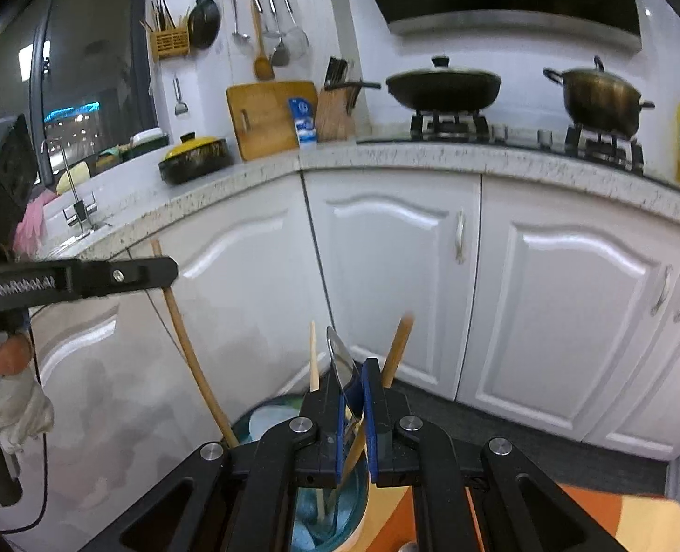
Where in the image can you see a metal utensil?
(340, 359)

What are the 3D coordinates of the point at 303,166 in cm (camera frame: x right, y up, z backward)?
(-9.1, 27.3, -68.0)

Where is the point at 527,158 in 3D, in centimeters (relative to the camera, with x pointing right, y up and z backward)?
(29.8, 19.5, -36.3)

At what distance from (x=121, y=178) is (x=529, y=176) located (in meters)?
1.164

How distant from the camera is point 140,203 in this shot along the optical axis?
0.712 metres

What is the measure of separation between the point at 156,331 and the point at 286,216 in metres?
0.419

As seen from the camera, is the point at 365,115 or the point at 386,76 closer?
the point at 386,76

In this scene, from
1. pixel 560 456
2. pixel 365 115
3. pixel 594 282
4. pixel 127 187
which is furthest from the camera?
pixel 365 115

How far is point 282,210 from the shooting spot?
2.316 feet

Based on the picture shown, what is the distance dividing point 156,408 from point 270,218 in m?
0.532

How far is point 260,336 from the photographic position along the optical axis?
73.3 cm

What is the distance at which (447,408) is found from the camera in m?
0.798

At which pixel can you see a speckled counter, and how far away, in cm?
[438,159], 46.7 cm

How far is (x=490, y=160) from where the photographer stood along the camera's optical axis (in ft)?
1.338

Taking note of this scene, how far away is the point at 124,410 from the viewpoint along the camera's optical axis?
43.7 centimetres

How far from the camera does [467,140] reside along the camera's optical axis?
0.502 meters

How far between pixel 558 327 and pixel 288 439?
618mm

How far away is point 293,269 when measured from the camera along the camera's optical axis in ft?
2.567

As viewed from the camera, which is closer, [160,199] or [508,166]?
[508,166]
